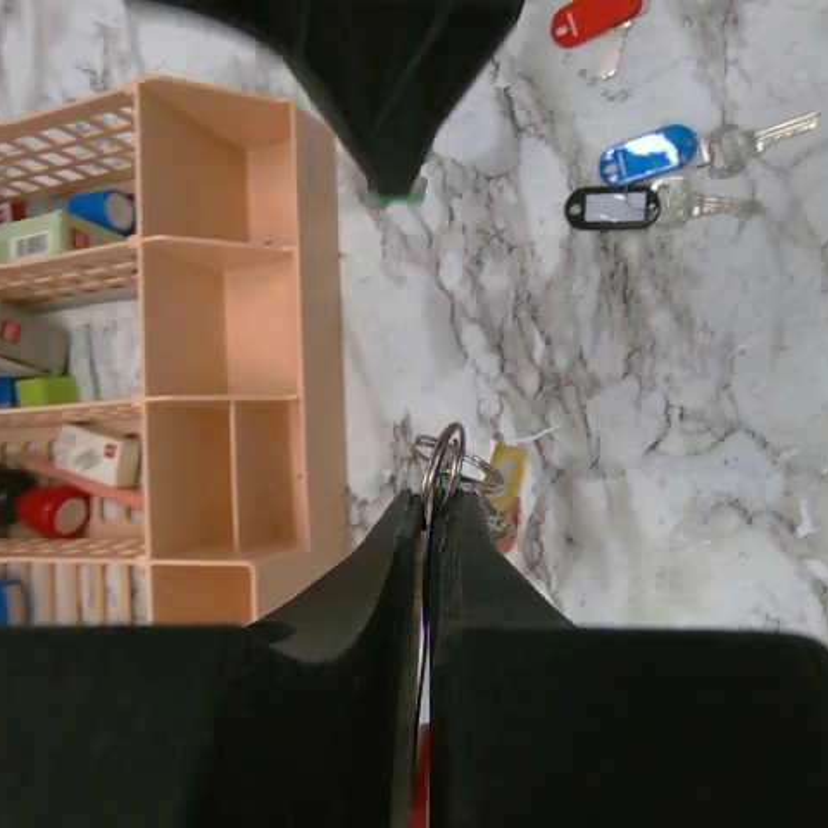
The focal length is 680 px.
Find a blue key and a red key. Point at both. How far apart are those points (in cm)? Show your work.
Blue key: at (663, 150), depth ≈ 33.4 cm
Red key: at (571, 30), depth ≈ 35.1 cm
Offset across the image ≈ 8.2 cm
Depth offset = 35.1 − 33.4 = 1.7 cm
Total distance = √(offset across the image² + depth offset²) = √(8.2² + 1.7²) = 8.4 cm
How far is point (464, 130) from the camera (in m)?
0.373
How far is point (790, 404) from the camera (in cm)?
31.5
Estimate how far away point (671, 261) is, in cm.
33.5
